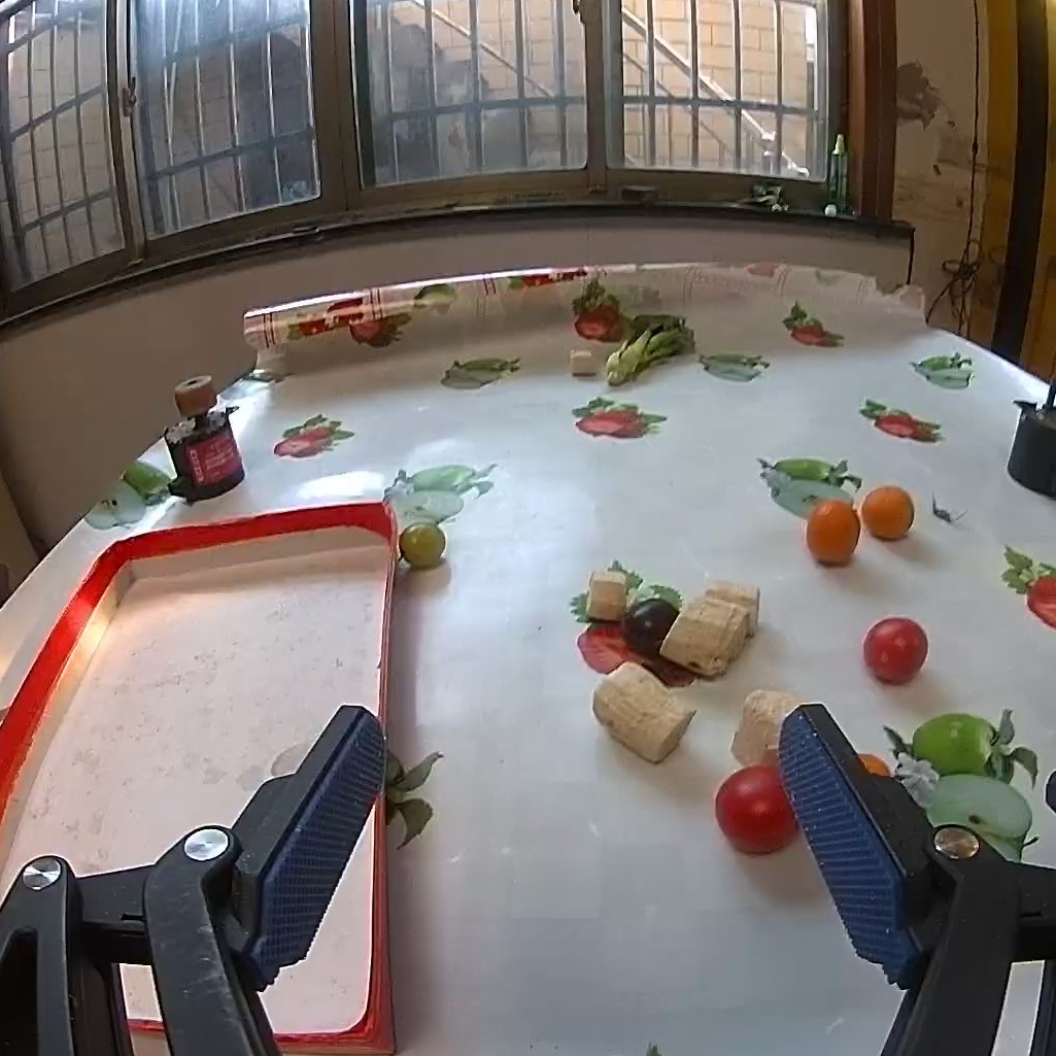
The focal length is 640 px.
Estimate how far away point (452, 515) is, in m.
0.407
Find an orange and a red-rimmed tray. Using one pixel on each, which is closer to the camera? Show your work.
Orange: at (831, 522), depth ≈ 34.0 cm
Red-rimmed tray: at (202, 652), depth ≈ 29.6 cm
Comparison: 29.6 < 34.0
Answer: red-rimmed tray
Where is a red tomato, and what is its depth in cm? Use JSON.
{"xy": [895, 648], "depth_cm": 26.3}
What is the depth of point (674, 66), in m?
1.262
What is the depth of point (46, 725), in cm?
23.5
